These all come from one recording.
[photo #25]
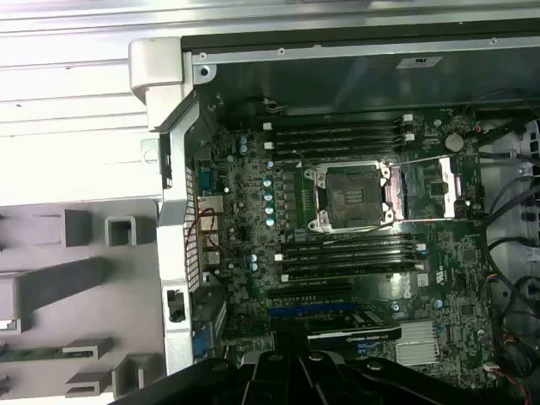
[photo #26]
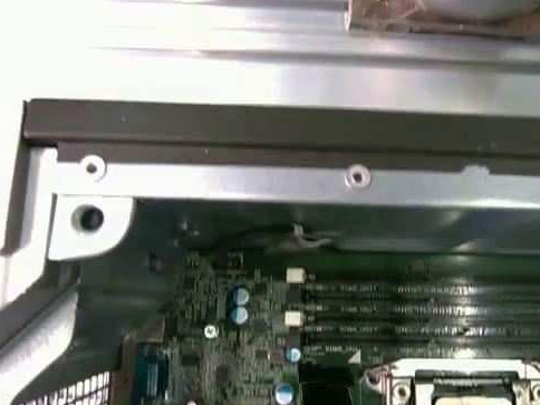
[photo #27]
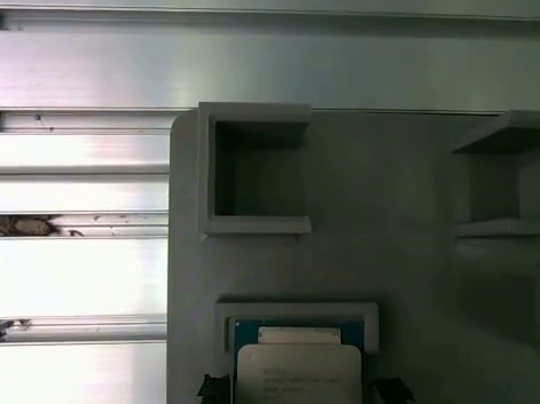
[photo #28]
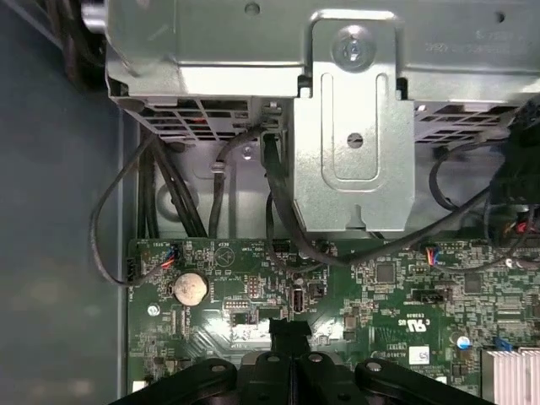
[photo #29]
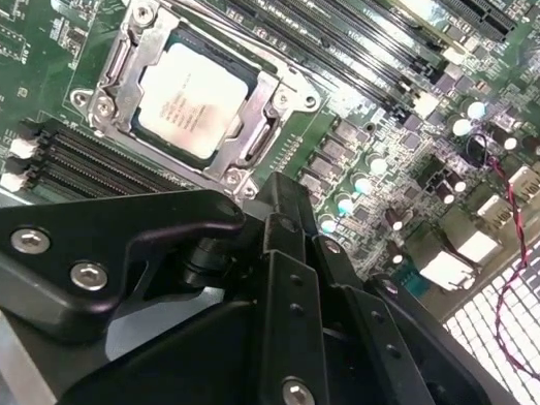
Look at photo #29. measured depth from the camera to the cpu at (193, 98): 19 cm.
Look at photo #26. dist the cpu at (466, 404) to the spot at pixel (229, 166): 19 cm.
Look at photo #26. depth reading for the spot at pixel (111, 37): 28 cm.
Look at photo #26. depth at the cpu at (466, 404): 21 cm.
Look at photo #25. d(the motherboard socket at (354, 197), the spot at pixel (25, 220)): 36 cm.
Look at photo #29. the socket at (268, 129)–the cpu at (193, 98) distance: 4 cm.
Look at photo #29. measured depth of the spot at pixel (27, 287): 6 cm.
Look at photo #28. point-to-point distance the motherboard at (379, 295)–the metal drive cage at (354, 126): 13 cm.
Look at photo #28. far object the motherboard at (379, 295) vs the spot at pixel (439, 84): The motherboard at (379, 295).
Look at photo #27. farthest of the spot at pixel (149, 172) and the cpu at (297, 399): The spot at pixel (149, 172).
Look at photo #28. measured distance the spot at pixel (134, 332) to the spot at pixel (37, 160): 13 cm.
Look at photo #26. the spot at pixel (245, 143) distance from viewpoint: 9 cm.
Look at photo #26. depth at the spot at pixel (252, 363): 22 cm.
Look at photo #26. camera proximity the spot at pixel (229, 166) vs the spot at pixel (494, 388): The spot at pixel (229, 166).
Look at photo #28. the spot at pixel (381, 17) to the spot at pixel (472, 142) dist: 12 cm.
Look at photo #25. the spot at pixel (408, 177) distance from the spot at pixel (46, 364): 44 cm.
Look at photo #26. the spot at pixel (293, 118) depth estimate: 9 cm.
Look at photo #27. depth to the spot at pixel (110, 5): 18 cm.
